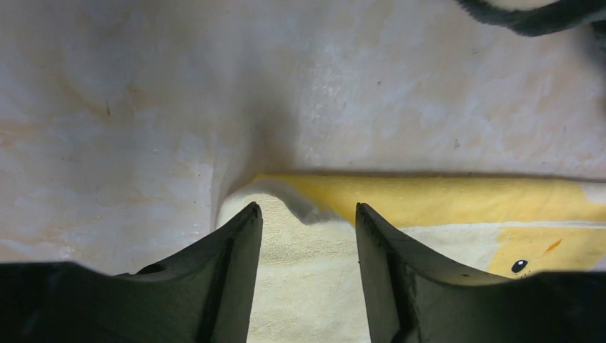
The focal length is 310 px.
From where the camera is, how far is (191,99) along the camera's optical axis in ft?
0.49

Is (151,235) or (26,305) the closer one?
(26,305)

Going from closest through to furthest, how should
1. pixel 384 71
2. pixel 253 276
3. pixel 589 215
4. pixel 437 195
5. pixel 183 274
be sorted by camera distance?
pixel 183 274 < pixel 253 276 < pixel 384 71 < pixel 437 195 < pixel 589 215

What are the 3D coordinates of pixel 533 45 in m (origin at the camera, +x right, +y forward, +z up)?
(0.143, 0.193, 0.080)

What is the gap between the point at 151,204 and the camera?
169 mm

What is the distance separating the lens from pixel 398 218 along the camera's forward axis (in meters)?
0.23

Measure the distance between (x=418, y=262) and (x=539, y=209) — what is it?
26.8cm

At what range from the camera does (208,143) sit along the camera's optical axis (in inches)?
6.38

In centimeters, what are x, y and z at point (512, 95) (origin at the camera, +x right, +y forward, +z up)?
(14.0, 20.9, 5.2)

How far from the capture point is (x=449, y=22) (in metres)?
0.17

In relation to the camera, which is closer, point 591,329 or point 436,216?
point 591,329

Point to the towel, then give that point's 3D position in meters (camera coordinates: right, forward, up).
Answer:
[429, 204], at (0.089, 0.228, -0.024)

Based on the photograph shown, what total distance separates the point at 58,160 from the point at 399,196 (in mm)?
195

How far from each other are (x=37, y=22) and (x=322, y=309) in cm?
26.0

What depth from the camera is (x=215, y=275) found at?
7.6cm

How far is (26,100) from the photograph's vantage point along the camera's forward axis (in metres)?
0.13

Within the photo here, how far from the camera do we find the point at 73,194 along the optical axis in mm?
153

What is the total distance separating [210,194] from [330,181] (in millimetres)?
73
